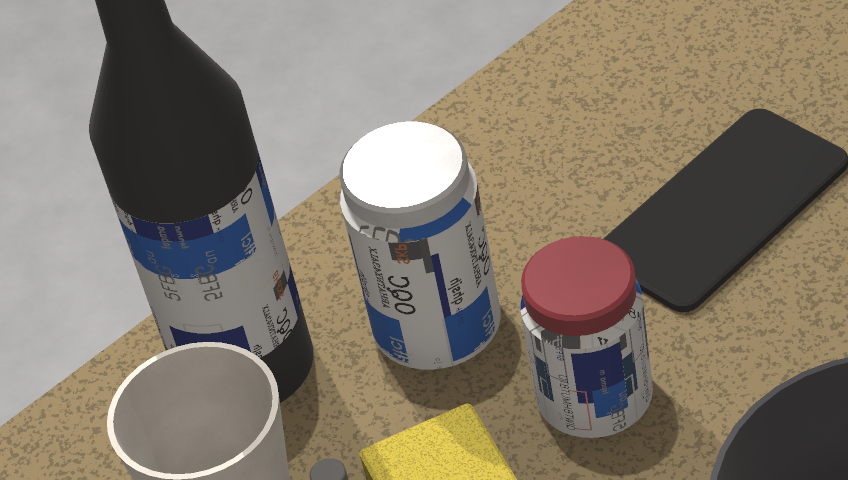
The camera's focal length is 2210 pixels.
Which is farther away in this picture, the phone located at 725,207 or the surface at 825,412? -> The phone located at 725,207.
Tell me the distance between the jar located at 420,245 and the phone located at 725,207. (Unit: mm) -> 204 mm.
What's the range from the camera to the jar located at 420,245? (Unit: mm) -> 1100 mm.
